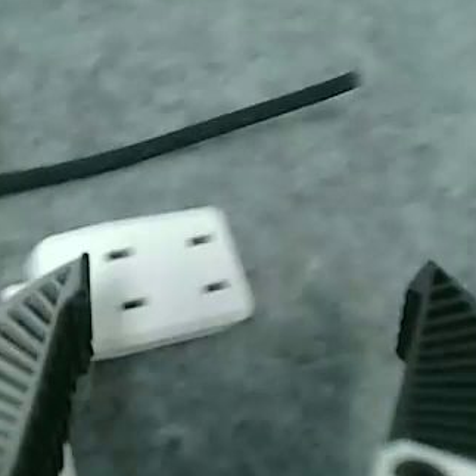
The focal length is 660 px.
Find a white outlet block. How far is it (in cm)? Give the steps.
Position in the image: (168, 277)
Edge pixels: (124, 220), (156, 347)
Apparent size = sqrt((156 - 124)^2 + (347 - 220)^2) = 131 px
Real size: about 3.1 cm
Distance = focal length * real size / apparent size = 660 * 3.1 / 131 = 15.6 cm
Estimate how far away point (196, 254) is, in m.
0.164
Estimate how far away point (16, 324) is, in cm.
10.2
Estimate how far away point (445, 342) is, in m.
0.099
